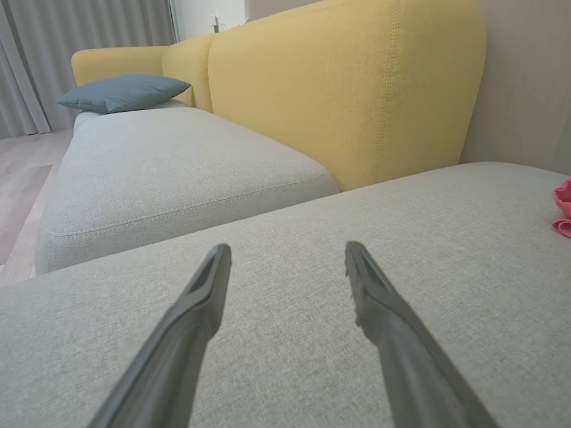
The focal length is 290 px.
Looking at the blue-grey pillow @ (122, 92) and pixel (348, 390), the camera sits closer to pixel (348, 390).
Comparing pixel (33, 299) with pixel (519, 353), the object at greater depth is pixel (33, 299).
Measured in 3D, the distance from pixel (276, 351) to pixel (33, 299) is 22 centimeters.
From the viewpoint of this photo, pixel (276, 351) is 18 centimeters away.
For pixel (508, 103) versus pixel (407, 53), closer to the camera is pixel (407, 53).
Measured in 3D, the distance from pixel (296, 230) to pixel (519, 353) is 21 centimeters.
